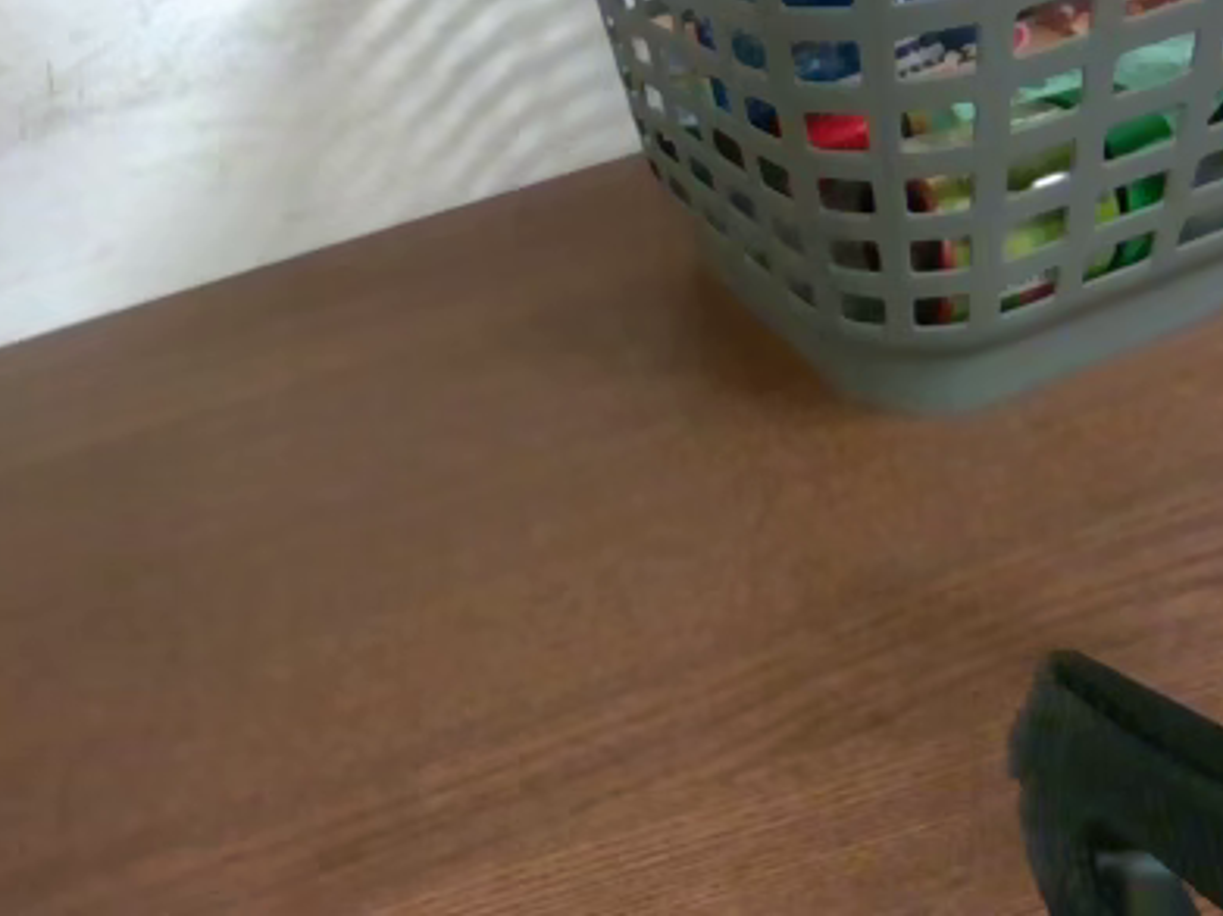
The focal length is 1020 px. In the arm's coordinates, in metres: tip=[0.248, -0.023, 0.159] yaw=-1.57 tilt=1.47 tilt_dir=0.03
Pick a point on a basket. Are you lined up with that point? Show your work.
Basket: at (1065, 45)
Going straight down, the gripper lands: below the picture
Gap right in the picture ≈ 0.144 m
Gap up in the picture ≈ 0.218 m
Picture right, in the arm's axes = (cos(yaw), sin(yaw)) = (cos(-1.57), sin(-1.57)) = (0.001, -1.000)
Picture up, in the arm's axes = (-sin(yaw), cos(yaw)) = (1.000, 0.001)
Move = gap right × picture right + gap up × picture up = 0.144 × (0.001, -1.000) + 0.218 × (1.000, 0.001) = (0.218, -0.144) m
New position = tip + move = (0.248, -0.023) + (0.218, -0.144) = (0.466, -0.167) m
Distance to move = √(0.218² + (-0.144)²) = 0.261 m
Lined up (within 0.02 m)? 0.261 ≥ 0.02, so no
